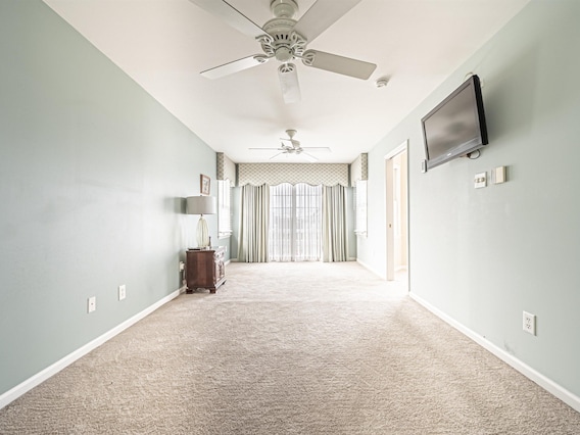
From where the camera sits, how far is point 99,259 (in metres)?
2.50

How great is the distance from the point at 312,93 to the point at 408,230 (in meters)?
2.12

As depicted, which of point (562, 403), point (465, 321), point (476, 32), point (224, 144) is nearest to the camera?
point (562, 403)

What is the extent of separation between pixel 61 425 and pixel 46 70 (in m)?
2.11

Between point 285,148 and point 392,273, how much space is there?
2.83m

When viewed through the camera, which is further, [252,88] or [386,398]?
[252,88]

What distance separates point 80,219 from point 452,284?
325 cm

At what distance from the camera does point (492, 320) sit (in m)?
2.18

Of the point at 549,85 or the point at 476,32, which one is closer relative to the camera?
the point at 549,85

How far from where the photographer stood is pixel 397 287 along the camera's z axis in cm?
435

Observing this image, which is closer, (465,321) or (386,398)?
(386,398)

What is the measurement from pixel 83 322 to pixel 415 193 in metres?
3.61

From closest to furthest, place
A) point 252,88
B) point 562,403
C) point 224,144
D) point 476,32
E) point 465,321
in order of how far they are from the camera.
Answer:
point 562,403
point 476,32
point 465,321
point 252,88
point 224,144

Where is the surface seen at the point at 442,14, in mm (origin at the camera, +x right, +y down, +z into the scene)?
(1036, -1372, 1933)

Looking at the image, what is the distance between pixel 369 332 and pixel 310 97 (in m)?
2.57

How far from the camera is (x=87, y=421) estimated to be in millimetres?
1530

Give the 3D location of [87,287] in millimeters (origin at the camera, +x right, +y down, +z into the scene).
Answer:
(-1577, 546, 2355)

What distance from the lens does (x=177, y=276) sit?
4.07 m

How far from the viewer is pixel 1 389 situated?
1.67 metres

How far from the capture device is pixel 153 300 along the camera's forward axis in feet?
11.2

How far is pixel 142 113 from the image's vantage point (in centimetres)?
319

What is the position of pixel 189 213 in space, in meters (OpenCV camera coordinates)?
(-1.40, -0.05, 4.17)

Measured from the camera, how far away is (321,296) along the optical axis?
12.8 ft
